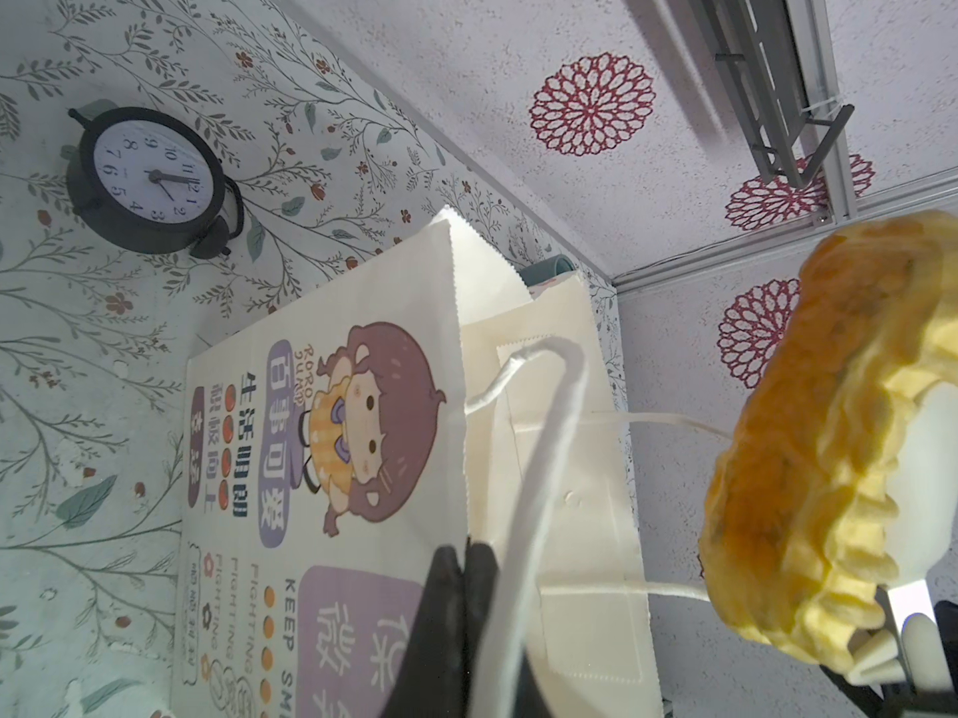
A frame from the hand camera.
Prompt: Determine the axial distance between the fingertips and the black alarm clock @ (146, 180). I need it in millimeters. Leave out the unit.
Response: 258

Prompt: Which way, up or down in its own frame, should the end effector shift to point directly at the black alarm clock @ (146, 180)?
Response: up

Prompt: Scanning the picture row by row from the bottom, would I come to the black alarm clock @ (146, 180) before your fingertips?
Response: no

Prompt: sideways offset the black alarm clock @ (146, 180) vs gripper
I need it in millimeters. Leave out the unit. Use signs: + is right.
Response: -218

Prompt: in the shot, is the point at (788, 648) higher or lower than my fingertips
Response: lower

